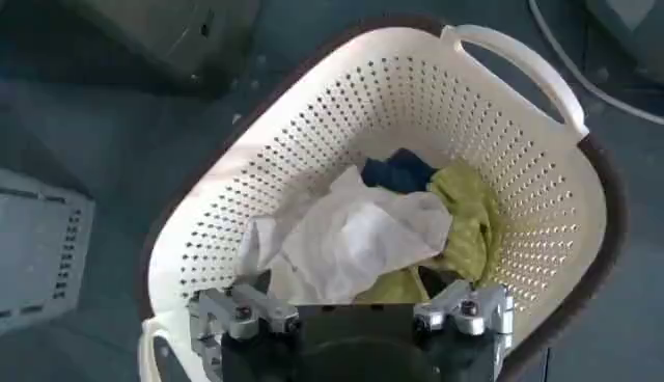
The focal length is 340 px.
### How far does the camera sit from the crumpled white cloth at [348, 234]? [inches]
14.6 inches

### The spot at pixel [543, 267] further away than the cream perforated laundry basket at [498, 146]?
no

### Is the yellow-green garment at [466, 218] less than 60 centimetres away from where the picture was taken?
yes

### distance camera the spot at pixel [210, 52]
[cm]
57.9 centimetres

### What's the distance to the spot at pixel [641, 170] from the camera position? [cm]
45.6 centimetres

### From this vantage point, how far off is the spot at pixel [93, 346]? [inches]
25.1 inches

